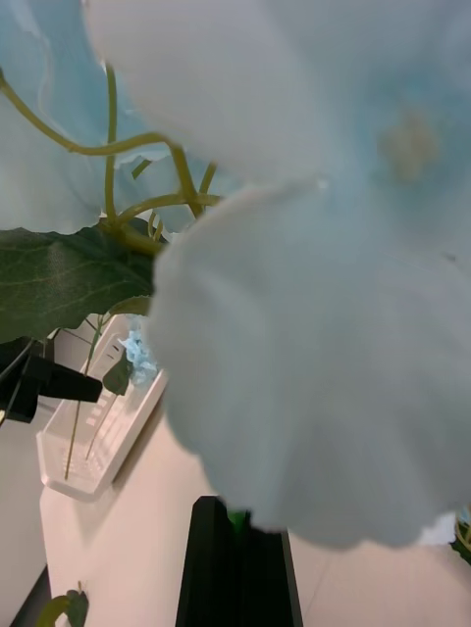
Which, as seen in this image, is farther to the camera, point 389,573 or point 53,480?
point 53,480

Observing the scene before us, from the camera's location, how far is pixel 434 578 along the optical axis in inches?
10.69

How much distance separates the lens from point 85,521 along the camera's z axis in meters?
0.732

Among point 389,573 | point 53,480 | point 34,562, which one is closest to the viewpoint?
point 389,573

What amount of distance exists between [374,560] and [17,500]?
2.596m

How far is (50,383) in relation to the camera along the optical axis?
38.9 centimetres

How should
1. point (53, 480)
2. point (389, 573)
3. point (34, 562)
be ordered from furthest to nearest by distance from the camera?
point (34, 562), point (53, 480), point (389, 573)

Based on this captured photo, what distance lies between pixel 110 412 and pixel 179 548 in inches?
18.68

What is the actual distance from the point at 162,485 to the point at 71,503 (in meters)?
0.363

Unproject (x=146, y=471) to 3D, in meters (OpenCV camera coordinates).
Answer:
(-0.143, 0.268, 0.654)

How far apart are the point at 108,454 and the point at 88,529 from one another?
13.9cm

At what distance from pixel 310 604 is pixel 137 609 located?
0.924ft

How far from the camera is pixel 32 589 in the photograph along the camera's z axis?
239.2 cm

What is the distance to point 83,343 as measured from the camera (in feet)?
7.780

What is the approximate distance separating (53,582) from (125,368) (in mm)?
408

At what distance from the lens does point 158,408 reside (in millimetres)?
745

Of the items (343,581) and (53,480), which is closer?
(343,581)

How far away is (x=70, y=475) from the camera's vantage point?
71.7 cm

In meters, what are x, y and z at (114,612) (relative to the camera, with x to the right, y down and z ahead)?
(-0.159, 0.410, 0.523)

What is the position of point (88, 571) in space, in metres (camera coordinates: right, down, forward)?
(-0.233, 0.424, 0.628)

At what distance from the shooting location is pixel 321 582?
0.330 meters

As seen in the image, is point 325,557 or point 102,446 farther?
point 102,446

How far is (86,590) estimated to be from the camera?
60.3 cm
